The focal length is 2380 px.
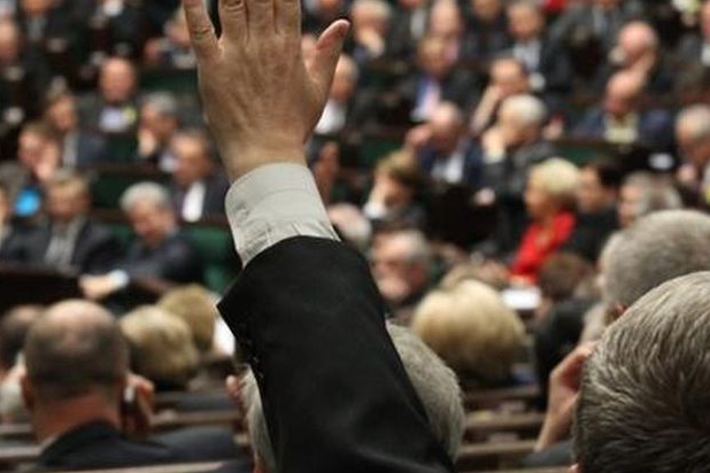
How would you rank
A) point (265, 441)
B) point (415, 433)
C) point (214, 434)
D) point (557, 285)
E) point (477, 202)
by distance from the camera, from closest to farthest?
point (415, 433), point (265, 441), point (214, 434), point (557, 285), point (477, 202)

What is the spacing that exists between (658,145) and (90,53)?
19.3ft

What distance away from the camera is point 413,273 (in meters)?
9.01

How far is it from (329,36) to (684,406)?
0.44 meters

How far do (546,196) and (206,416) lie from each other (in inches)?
194

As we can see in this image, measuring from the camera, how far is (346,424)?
1.77m

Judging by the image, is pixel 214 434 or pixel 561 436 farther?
pixel 214 434

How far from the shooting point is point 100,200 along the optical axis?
1322cm

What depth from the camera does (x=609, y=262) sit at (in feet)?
13.8

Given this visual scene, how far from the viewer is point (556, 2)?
55.2 feet

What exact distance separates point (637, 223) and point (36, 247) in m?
8.11

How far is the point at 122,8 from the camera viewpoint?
686 inches

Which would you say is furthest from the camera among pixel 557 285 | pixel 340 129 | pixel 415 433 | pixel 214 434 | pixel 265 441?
pixel 340 129

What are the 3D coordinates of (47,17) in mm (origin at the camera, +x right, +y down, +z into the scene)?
(-2259, -1609, 17427)

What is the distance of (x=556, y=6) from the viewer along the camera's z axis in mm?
16798

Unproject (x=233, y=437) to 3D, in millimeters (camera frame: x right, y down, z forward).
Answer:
(-269, 447, 5283)

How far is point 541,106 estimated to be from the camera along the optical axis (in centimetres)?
1334

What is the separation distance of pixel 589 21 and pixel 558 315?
1015 centimetres

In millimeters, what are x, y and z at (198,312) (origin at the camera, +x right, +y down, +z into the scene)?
(-459, 224, 6966)

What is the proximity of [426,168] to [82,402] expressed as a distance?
8.65m

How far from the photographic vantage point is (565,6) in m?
16.3

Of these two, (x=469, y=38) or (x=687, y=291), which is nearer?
(x=687, y=291)

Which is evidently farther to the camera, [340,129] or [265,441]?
[340,129]
